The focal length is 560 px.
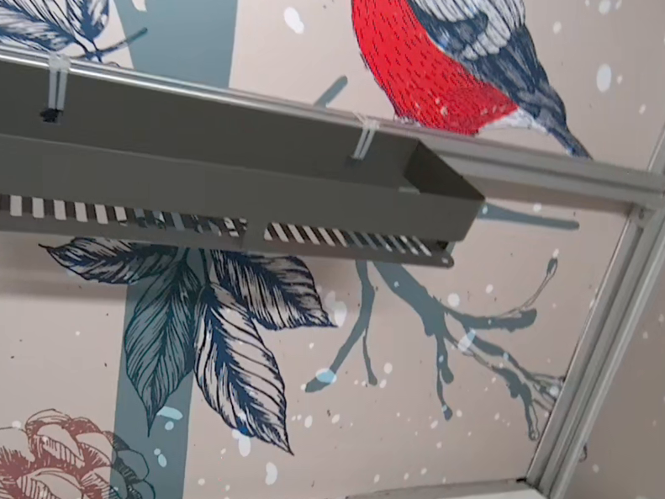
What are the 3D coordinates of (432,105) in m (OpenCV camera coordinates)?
(0.097, -0.137, 0.654)

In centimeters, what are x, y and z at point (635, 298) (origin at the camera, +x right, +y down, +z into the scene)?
(38.6, 6.8, 83.2)

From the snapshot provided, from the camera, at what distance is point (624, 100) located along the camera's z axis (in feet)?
2.533

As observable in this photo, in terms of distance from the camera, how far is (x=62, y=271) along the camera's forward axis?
1.650 feet

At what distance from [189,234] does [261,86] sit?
21.6cm

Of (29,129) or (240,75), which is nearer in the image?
(29,129)

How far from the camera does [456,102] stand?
667mm

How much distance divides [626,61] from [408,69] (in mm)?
287

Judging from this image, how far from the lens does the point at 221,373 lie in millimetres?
615

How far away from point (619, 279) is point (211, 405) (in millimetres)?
569

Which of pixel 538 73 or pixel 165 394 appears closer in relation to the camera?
pixel 165 394

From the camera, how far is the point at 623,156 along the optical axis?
0.799 metres

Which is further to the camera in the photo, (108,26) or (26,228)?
(108,26)

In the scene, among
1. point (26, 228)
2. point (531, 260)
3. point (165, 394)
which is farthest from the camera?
point (531, 260)

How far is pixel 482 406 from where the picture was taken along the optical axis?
82.6 centimetres

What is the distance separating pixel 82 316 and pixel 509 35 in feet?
1.713

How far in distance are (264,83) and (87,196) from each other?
26.0 cm

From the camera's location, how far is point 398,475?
785mm

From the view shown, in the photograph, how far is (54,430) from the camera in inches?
20.90

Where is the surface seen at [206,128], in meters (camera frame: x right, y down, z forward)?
(-0.109, -0.092, 0.475)

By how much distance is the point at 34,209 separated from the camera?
0.337 meters

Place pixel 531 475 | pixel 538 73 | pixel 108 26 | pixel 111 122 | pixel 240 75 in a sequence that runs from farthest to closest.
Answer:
pixel 531 475 > pixel 538 73 > pixel 240 75 > pixel 108 26 > pixel 111 122

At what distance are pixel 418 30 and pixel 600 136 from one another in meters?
0.287
